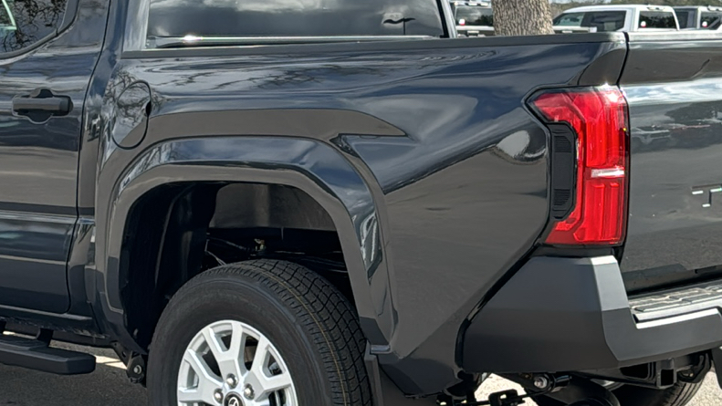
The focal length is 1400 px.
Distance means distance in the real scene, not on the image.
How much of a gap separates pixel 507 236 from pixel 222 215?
131cm

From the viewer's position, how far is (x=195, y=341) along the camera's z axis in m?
4.24

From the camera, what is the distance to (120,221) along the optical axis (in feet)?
14.4

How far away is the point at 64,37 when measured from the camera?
475 centimetres

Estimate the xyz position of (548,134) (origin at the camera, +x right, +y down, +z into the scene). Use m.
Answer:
(0.46, -0.17, 3.47)

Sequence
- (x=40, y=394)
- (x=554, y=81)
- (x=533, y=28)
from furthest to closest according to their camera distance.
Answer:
(x=533, y=28) → (x=40, y=394) → (x=554, y=81)

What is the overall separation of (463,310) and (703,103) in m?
0.83

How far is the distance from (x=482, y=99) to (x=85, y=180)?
155 cm

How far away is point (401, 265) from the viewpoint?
12.4 ft

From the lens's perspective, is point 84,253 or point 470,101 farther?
point 84,253

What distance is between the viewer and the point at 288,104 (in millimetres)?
3981

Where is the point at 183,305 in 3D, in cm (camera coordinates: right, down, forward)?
(-54, 31, 425)

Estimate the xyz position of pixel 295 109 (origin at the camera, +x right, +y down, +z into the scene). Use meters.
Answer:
(-0.19, -0.27, 3.97)

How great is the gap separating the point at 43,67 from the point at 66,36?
135mm

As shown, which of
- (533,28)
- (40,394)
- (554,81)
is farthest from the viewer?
(533,28)

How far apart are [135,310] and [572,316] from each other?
5.43 feet

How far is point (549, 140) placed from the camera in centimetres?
346

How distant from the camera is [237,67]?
13.6ft

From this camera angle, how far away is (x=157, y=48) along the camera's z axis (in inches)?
181

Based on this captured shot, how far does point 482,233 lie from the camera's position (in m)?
3.60

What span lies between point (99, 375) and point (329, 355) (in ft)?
8.92

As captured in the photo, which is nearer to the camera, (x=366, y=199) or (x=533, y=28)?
(x=366, y=199)
